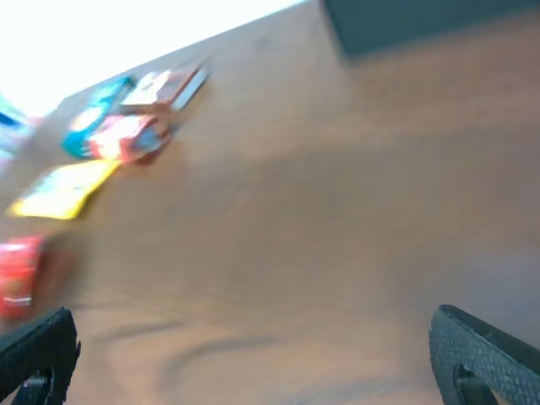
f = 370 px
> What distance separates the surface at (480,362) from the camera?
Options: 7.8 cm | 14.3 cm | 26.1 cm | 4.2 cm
7.8 cm
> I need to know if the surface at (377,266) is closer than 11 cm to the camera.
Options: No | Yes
No
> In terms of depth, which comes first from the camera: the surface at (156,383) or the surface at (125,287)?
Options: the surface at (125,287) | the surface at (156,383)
the surface at (156,383)
